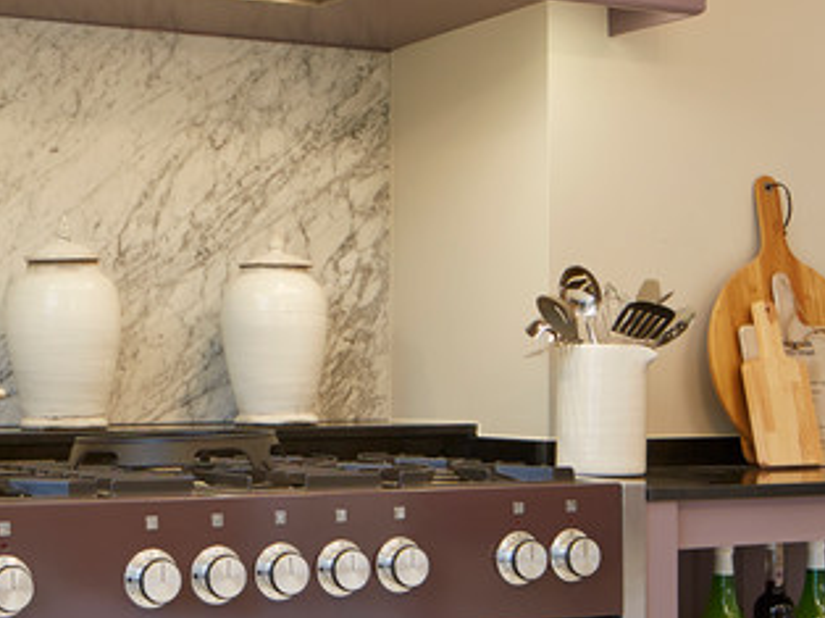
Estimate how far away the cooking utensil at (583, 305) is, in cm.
273.6
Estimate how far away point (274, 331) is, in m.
2.92
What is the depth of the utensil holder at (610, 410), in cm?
255.5
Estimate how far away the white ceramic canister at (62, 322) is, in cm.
274.8
